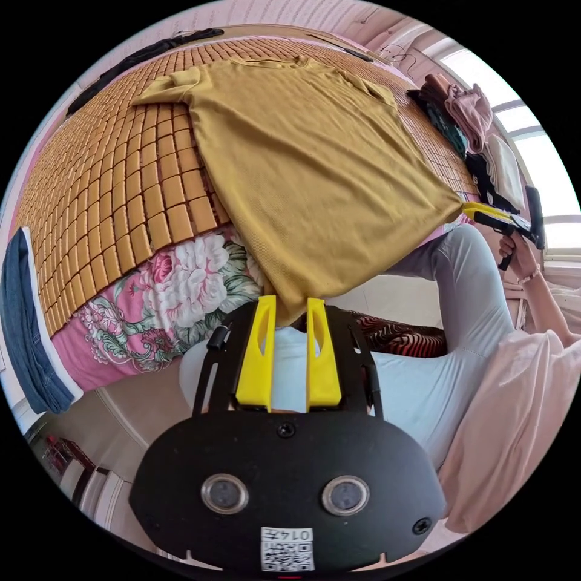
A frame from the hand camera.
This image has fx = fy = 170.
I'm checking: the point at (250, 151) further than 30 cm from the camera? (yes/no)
No
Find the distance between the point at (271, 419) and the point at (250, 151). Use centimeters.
22.7 cm
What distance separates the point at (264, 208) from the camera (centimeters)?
15.2 cm
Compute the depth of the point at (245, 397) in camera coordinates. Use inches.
2.4 in
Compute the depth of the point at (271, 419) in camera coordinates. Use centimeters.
4.8 cm
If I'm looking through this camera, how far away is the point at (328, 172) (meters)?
0.159 m
